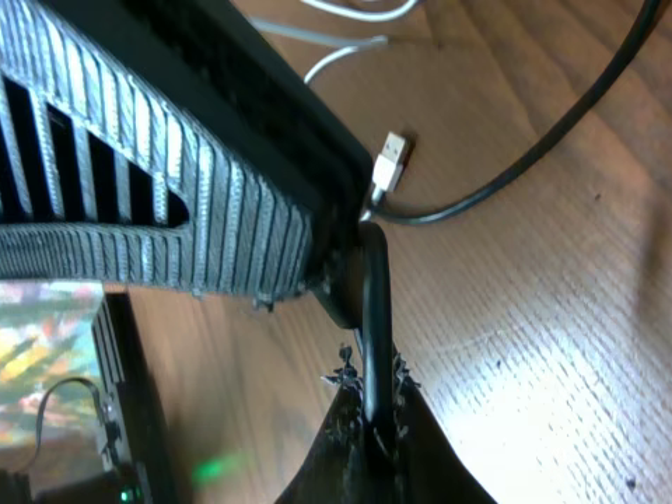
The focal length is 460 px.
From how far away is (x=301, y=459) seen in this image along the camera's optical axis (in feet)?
0.869

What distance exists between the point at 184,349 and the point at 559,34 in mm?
345

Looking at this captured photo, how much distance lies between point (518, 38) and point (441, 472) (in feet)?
0.568

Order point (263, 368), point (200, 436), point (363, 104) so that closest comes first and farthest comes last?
point (363, 104), point (263, 368), point (200, 436)

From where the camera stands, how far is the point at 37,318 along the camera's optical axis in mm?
1015

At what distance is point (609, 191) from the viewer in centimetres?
14.8

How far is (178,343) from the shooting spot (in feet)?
1.295

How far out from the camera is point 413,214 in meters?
0.211

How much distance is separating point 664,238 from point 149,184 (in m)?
0.149

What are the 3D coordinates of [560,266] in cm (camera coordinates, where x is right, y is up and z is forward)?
(8.2, -0.5, 15.9)

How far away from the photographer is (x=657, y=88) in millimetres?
138

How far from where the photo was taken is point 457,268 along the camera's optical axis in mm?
192

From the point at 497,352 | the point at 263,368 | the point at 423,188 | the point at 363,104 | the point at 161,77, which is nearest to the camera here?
the point at 161,77

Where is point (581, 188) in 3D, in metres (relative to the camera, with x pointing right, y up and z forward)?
(0.087, 0.023, 0.155)

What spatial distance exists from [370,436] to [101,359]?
0.473 meters

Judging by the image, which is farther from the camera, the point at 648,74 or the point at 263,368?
the point at 263,368

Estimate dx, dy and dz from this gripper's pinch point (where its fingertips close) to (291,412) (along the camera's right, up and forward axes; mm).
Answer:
(-32, -61, 179)

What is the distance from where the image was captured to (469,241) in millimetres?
188

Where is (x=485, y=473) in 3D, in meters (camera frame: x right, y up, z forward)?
(0.060, -0.089, 0.178)

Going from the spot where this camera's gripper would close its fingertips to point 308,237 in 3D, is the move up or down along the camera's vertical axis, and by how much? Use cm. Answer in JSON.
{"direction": "up", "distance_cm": 3.6}

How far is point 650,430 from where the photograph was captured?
0.136 meters

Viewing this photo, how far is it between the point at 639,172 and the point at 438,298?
91mm

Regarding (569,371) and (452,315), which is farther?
(452,315)

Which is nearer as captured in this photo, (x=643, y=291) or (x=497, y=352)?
(x=643, y=291)

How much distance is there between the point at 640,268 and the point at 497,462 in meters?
0.092

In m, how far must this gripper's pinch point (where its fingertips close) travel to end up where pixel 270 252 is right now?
0.057

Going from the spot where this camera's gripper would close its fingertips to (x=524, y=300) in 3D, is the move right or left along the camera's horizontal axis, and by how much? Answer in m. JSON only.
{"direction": "right", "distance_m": 0.066}
